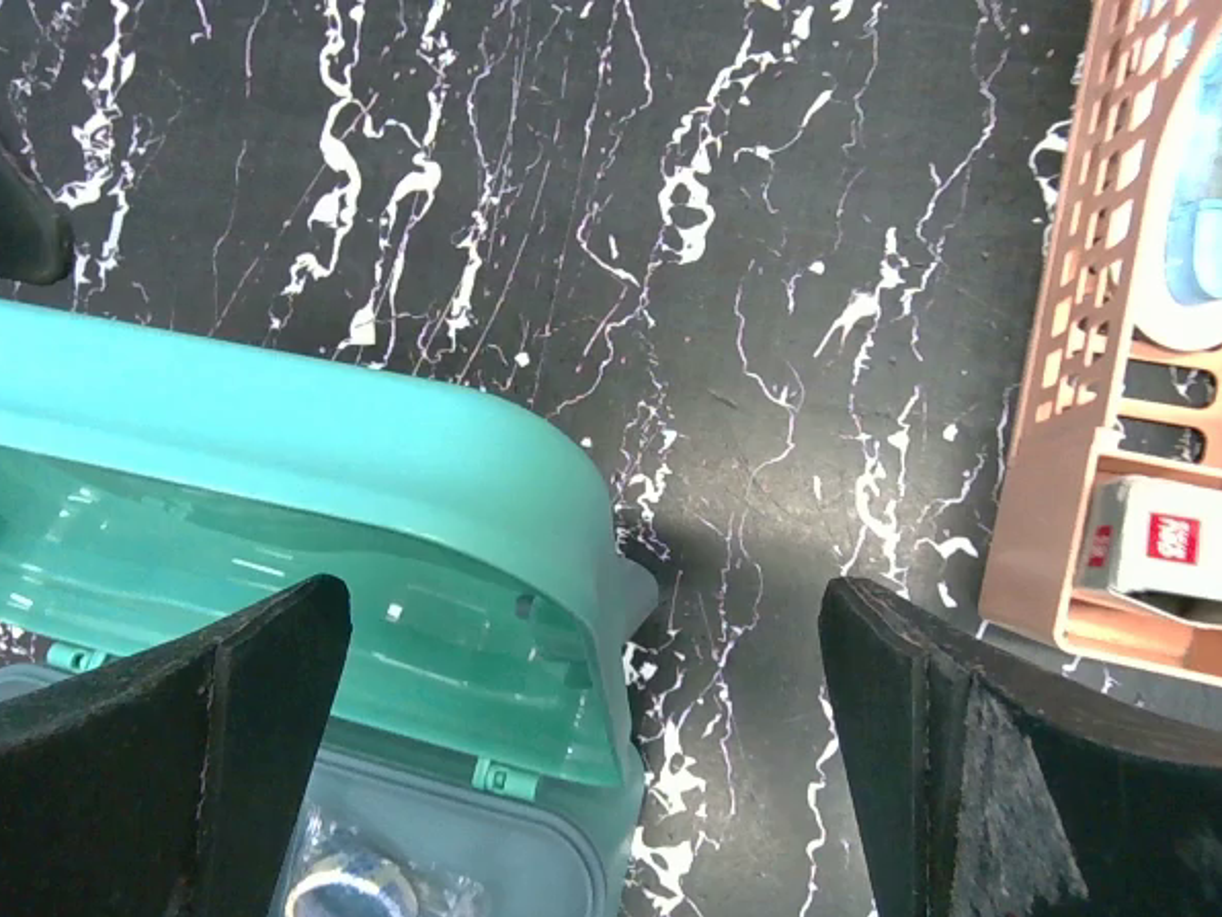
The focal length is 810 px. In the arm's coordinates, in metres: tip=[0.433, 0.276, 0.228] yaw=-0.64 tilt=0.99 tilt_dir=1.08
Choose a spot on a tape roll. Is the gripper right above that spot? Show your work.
Tape roll: at (353, 907)
Going straight down, the gripper lands at: (692, 581)
Error right in the image: about -0.090 m
Error up in the image: about -0.098 m
Image right, in the arm's axes = (cos(yaw), sin(yaw)) = (cos(-0.64), sin(-0.64)) = (0.802, -0.597)
Image up, in the arm's axes = (-sin(yaw), cos(yaw)) = (0.597, 0.802)
Move = error right * image right + error up * image up = -0.090 * (0.802, -0.597) + (-0.098) * (0.597, 0.802) = (-0.131, -0.025) m
Target = tip + move = (0.433, 0.276) + (-0.131, -0.025) = (0.302, 0.251) m
Length of the move = sqrt((-0.131)^2 + (-0.025)^2) = 0.133 m
Lined up (within 0.02 m)? 0.133 >= 0.02, so no
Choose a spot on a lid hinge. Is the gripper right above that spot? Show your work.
Lid hinge: at (495, 778)
Going straight down, the gripper lands at: (692, 581)
Error right in the image: about -0.044 m
Error up in the image: about -0.055 m
Image right, in the arm's axes = (cos(yaw), sin(yaw)) = (cos(-0.64), sin(-0.64)) = (0.802, -0.597)
Image up, in the arm's axes = (-sin(yaw), cos(yaw)) = (0.597, 0.802)
Move = error right * image right + error up * image up = -0.044 * (0.802, -0.597) + (-0.055) * (0.597, 0.802) = (-0.068, -0.018) m
Target = tip + move = (0.433, 0.276) + (-0.068, -0.018) = (0.365, 0.258) m
Length of the move = sqrt((-0.068)^2 + (-0.018)^2) = 0.070 m
Lined up (within 0.02 m)? 0.070 >= 0.02, so no
